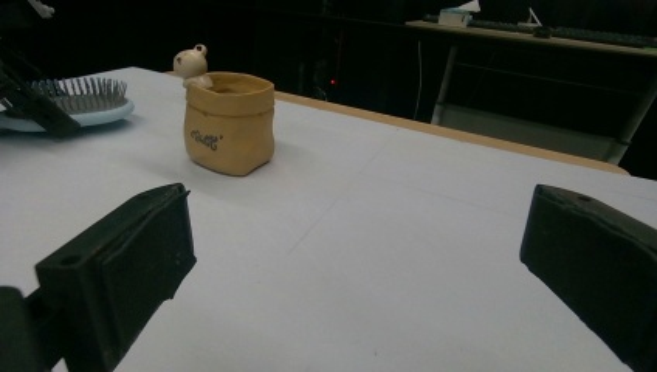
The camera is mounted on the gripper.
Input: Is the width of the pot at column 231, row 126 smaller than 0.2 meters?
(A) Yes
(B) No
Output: A
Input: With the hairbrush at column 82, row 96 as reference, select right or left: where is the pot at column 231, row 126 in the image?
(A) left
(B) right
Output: B
